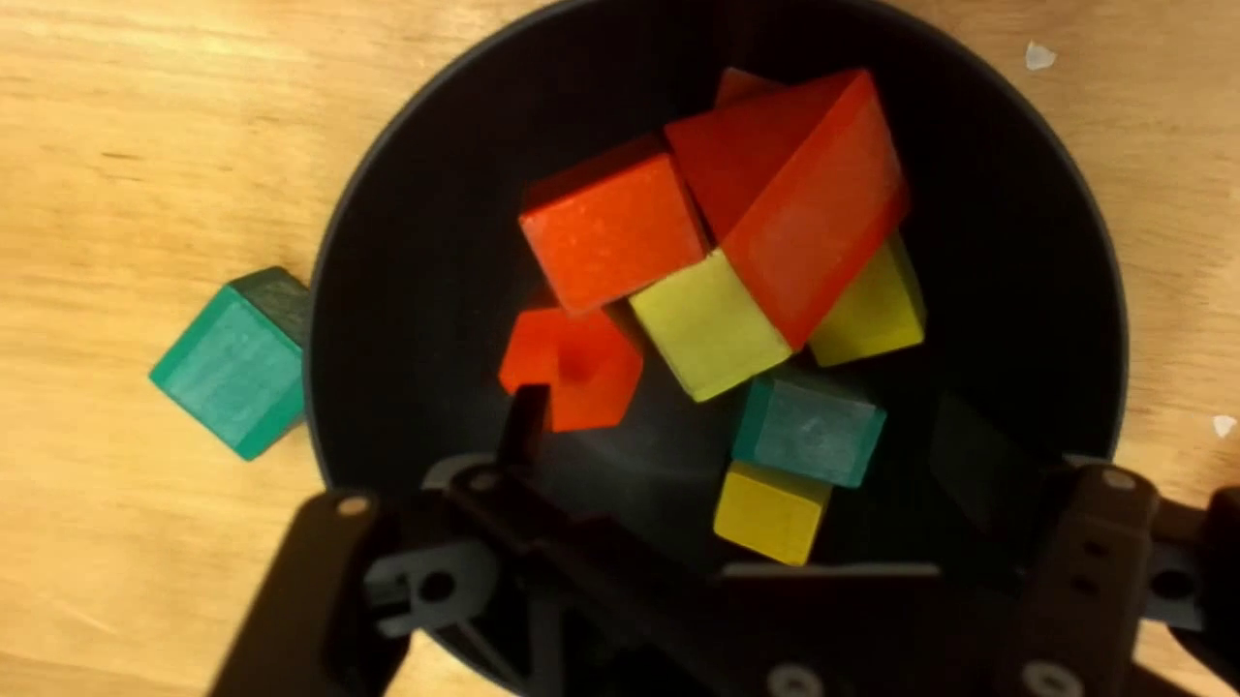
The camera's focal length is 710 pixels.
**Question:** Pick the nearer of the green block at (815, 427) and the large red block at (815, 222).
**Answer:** The large red block

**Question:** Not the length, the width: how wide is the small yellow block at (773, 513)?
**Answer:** 2.7 cm

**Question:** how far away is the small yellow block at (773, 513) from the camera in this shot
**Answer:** 19.4 cm

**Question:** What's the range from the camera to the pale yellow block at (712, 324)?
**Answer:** 16.8 cm

